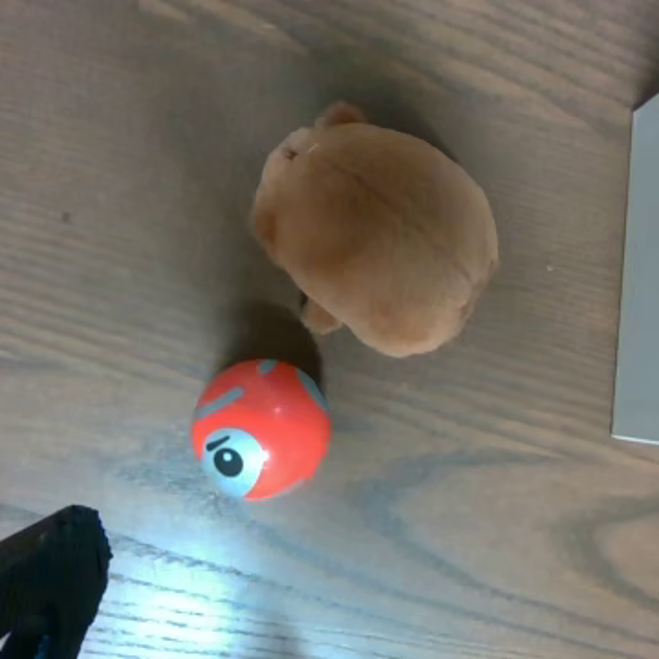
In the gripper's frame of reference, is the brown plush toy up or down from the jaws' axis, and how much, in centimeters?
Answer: up by 1.1 cm
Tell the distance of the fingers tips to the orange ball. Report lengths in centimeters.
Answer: 14.3 cm
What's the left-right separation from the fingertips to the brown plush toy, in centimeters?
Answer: left by 0.2 cm
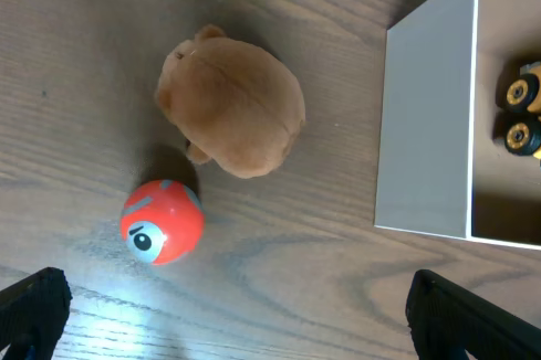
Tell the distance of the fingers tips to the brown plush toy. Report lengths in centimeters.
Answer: 15.1 cm
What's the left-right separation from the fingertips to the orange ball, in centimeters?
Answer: left by 4.5 cm
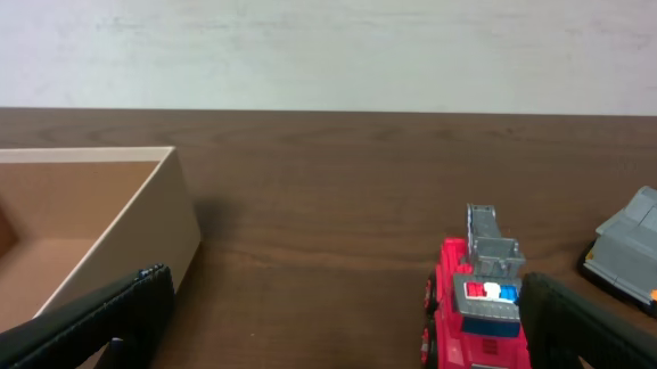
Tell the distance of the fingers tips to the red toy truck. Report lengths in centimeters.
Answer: 15.5 cm
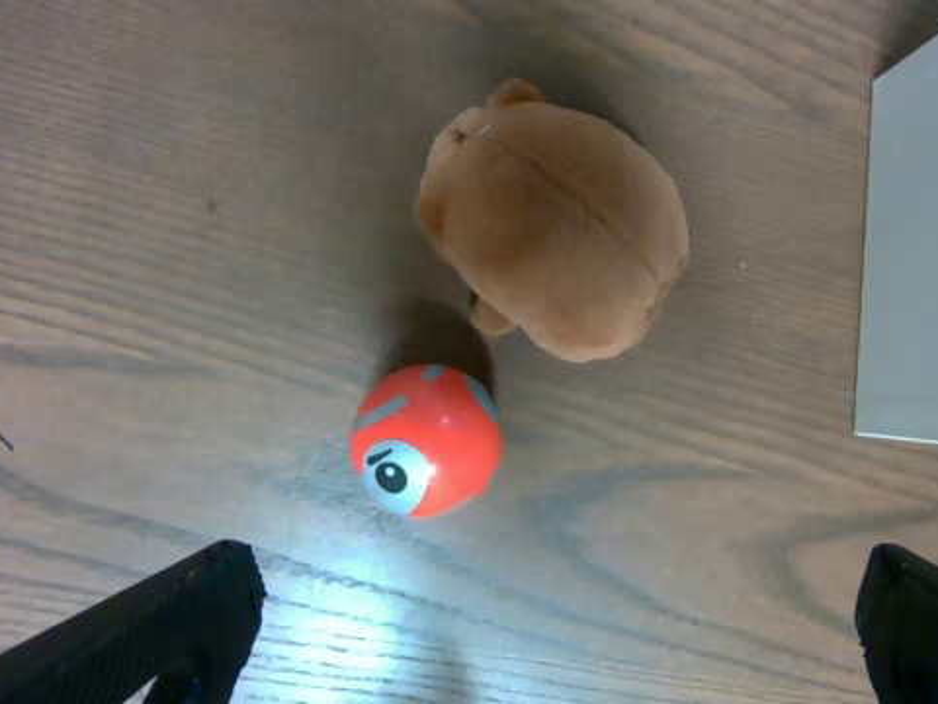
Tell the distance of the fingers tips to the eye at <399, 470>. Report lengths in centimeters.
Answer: 13.8 cm
